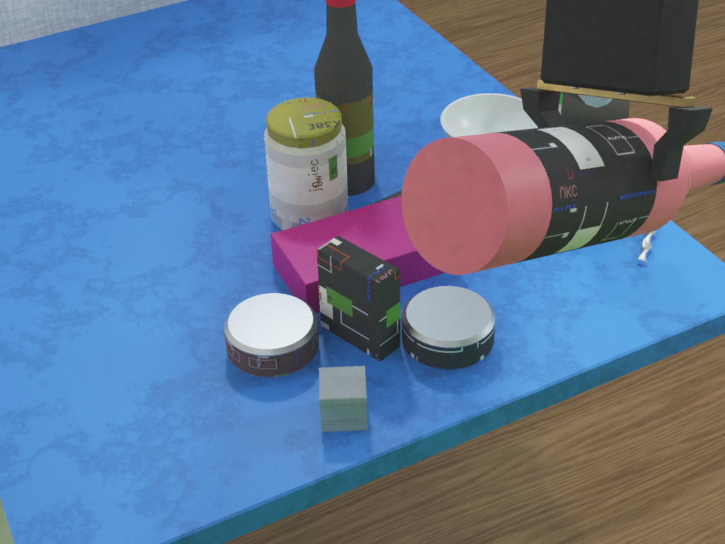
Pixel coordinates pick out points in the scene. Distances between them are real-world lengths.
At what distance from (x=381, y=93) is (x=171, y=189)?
0.985ft

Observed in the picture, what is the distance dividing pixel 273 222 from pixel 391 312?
0.770 feet

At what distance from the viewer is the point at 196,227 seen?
1.31 meters

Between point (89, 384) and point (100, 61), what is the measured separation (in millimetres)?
596

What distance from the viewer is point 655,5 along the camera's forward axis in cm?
73.1

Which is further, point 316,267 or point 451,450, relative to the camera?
point 451,450

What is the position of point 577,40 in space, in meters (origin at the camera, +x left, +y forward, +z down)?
(-0.132, 0.772, -0.142)

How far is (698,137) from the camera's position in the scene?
2871 millimetres

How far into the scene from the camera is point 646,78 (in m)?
0.74

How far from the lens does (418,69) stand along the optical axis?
1.56 m

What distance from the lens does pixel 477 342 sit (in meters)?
1.12

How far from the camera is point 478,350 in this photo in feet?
3.69

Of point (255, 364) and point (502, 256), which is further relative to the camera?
point (255, 364)

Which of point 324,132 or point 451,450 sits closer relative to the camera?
point 324,132

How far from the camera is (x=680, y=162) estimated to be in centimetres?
76.9

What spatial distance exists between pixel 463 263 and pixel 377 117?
801 mm

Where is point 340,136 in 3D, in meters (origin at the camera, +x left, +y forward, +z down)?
(0.021, 1.246, -0.134)
